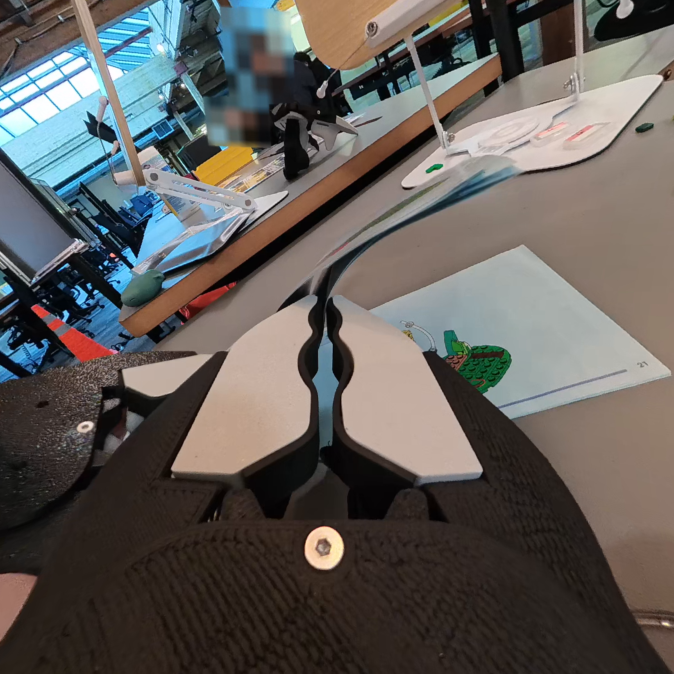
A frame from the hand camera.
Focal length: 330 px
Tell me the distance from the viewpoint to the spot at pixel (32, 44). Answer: approx. 3.941 m
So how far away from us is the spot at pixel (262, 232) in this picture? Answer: approx. 0.467 m
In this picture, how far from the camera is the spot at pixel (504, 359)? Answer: approx. 0.180 m
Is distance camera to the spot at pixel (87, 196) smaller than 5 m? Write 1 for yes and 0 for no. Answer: 1
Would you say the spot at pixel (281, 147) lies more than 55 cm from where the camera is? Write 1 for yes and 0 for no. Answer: 1
